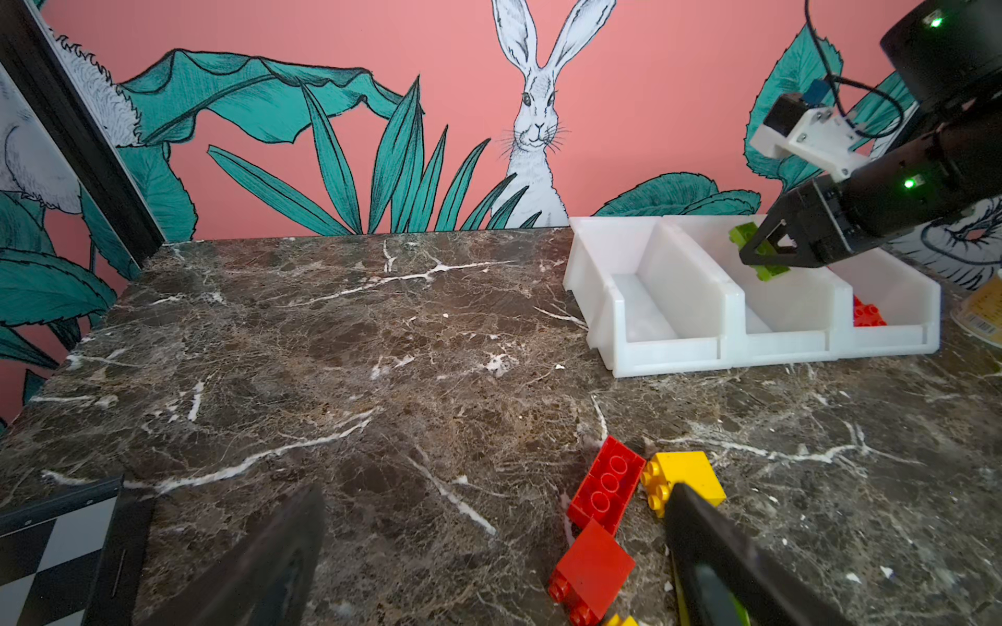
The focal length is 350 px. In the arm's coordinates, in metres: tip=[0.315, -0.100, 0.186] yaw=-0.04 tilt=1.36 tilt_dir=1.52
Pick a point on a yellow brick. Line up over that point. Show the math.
Yellow brick: pixel (673, 468)
Spot straight below the gripper: below the picture
Gap right in the picture ≈ 0.143 m
Gap up in the picture ≈ 0.087 m
Picture right, in the arm's axes = (cos(yaw), sin(yaw)) = (cos(-0.04), sin(-0.04)) = (0.999, -0.040)
Picture up, in the arm's axes = (-sin(yaw), cos(yaw)) = (0.040, 0.999)
Move = gap right · picture right + gap up · picture up = 0.143 · (0.999, -0.040) + 0.087 · (0.040, 0.999) = (0.146, 0.081) m
New position = tip + move = (0.315, -0.100) + (0.146, 0.081) = (0.461, -0.019) m
Distance to move = √(0.146² + 0.081²) = 0.167 m
Lined up to begin with (within 0.02 m)? 0.167 ≥ 0.02, so no
